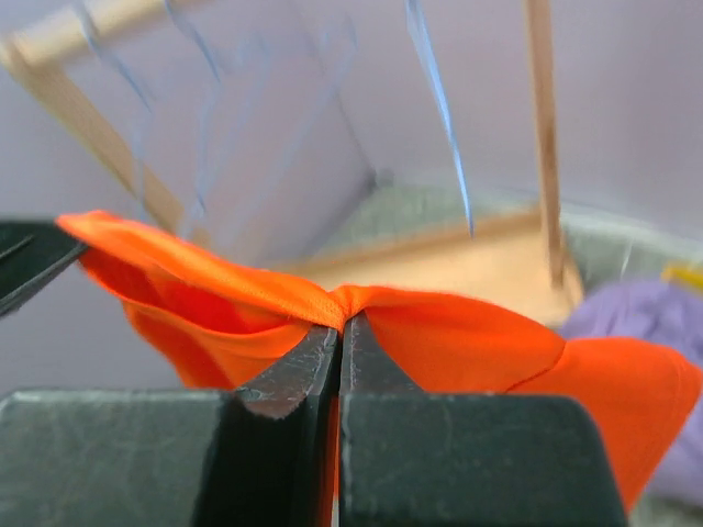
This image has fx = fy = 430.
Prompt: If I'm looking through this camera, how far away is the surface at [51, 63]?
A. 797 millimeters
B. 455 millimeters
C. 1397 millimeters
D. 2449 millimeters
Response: B.

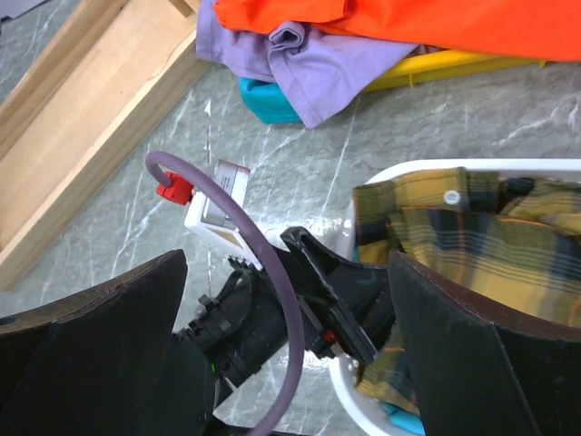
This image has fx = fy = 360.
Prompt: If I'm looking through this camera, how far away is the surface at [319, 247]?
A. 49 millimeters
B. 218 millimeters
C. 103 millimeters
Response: B.

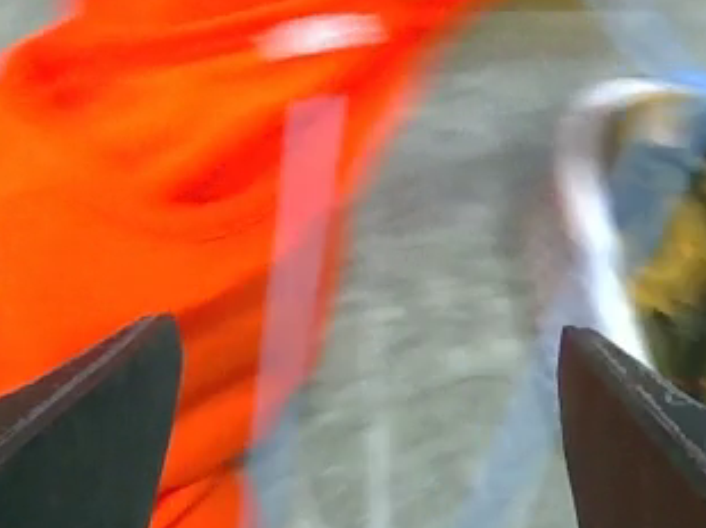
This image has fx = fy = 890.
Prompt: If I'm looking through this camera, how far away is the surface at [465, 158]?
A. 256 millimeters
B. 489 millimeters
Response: B.

